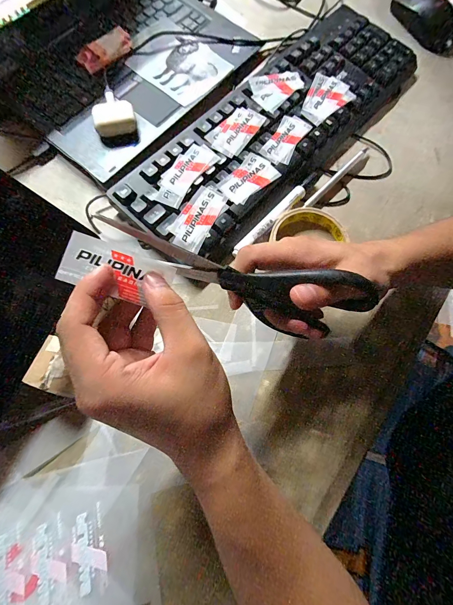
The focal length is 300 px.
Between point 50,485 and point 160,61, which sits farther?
point 160,61

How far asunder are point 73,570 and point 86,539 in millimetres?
22

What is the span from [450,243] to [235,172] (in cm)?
22.6

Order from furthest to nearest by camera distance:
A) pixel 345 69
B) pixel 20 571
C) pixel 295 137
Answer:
pixel 345 69
pixel 295 137
pixel 20 571

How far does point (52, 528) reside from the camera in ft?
0.835

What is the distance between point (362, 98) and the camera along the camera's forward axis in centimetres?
39.0

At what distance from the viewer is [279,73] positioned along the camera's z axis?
388 mm

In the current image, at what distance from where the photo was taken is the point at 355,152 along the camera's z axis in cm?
39.5

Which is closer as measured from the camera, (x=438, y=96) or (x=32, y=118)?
(x=32, y=118)

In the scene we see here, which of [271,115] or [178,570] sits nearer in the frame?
[178,570]

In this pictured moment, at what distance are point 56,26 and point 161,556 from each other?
0.630m

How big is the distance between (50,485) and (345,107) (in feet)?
1.715

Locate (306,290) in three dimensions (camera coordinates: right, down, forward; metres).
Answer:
(0.049, -0.007, 0.185)

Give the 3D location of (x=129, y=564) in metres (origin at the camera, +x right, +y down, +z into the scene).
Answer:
(-0.080, 0.216, 0.249)

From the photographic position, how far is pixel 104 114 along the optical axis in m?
0.361

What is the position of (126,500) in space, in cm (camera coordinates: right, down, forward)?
(-8.7, 17.2, 26.2)

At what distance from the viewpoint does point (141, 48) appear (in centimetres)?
42.1

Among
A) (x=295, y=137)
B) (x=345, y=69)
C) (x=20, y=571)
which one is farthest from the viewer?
(x=345, y=69)

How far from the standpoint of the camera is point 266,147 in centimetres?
35.8

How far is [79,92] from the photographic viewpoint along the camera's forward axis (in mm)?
398

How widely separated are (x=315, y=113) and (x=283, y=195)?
4.85 inches

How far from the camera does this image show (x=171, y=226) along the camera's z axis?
0.323 meters

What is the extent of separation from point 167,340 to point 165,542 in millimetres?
200
